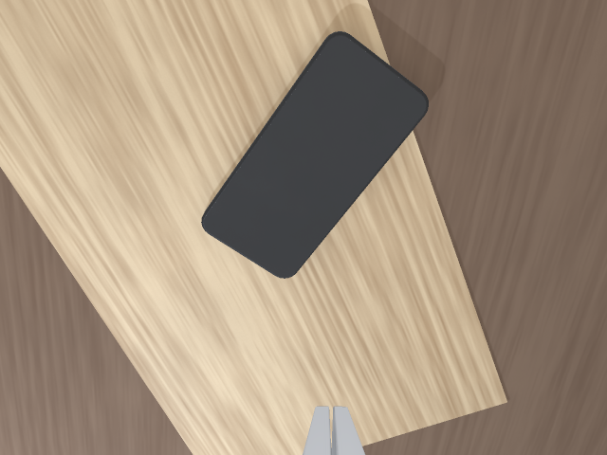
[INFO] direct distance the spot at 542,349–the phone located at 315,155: 227 mm
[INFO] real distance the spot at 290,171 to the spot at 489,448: 288 mm
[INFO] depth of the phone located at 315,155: 344 mm
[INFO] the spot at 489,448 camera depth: 452 mm
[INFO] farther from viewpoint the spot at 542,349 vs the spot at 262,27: the spot at 542,349
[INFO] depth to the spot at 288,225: 363 mm
